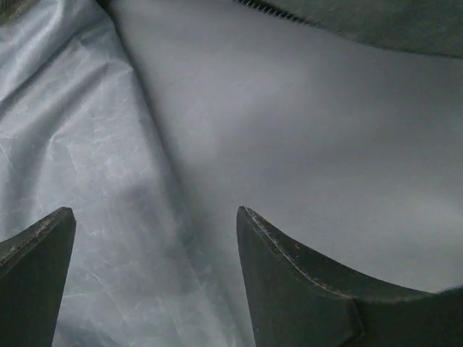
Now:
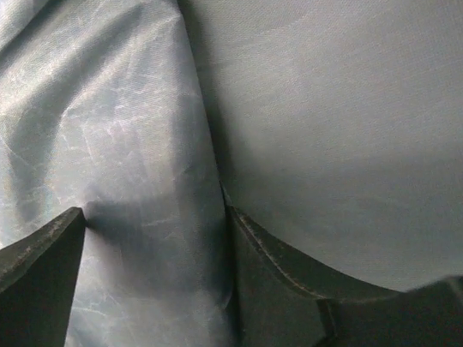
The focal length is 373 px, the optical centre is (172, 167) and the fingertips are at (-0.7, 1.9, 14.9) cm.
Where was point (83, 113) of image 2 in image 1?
[68, 136]
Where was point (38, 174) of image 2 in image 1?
[26, 187]
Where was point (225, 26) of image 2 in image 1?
[157, 75]
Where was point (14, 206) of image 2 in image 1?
[5, 215]
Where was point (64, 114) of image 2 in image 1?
[51, 138]
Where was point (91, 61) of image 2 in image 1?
[74, 99]
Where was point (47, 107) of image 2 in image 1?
[41, 132]
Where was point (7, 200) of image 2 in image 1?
[1, 209]
